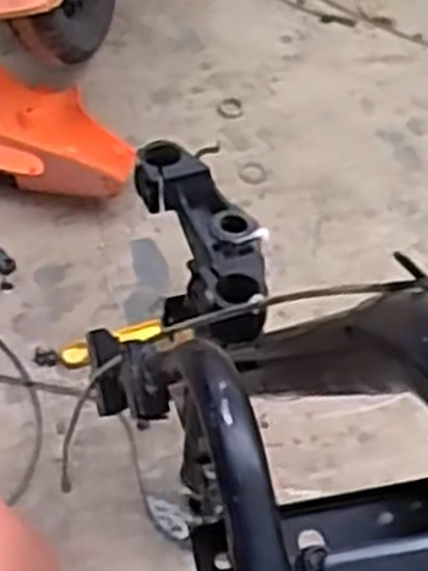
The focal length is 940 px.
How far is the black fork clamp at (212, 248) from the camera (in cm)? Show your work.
Edge pixels: (184, 148), (227, 345)
Actual size ≈ 13.7 cm
Size in pixels = √((227 - 184)² + (345 - 148)²) = 202 px
Depth = focal length · actual size / size in pixels = 940 · 13.7 / 202 = 63.8 cm
